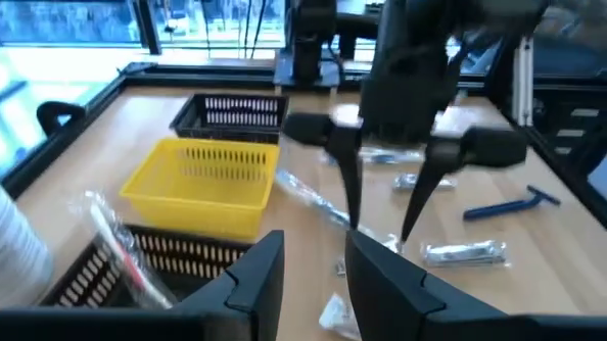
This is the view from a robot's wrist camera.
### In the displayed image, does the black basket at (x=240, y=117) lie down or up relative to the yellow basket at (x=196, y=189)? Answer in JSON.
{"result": "up"}

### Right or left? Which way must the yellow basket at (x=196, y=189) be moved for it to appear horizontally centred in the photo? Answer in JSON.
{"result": "right"}

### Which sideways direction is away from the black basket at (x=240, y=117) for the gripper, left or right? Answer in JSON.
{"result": "right"}

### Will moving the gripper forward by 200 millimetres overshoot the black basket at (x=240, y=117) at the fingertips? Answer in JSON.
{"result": false}

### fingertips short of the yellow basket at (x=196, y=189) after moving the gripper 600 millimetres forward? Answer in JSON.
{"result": false}

